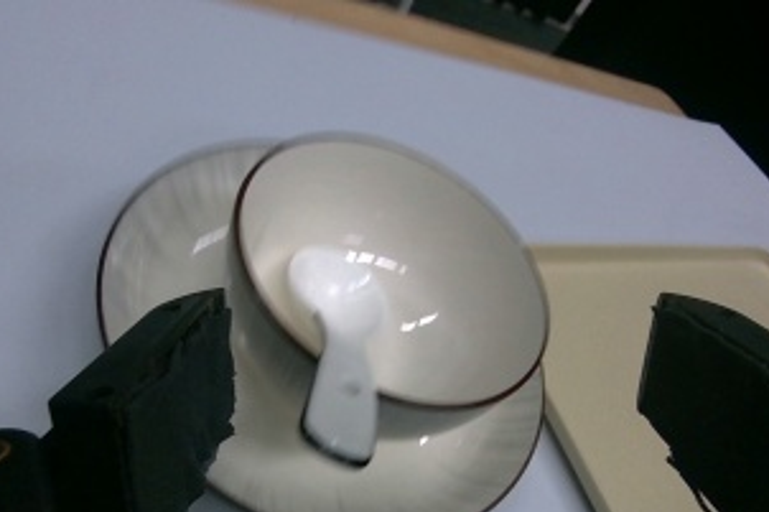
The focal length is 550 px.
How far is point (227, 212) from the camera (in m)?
0.241
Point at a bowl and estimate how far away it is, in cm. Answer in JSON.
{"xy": [345, 192], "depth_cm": 21.5}
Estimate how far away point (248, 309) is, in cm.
15.4
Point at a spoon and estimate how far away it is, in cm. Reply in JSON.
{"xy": [347, 413], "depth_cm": 12.4}
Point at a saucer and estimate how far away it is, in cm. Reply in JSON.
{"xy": [449, 464], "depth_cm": 20.9}
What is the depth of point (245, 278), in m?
0.152
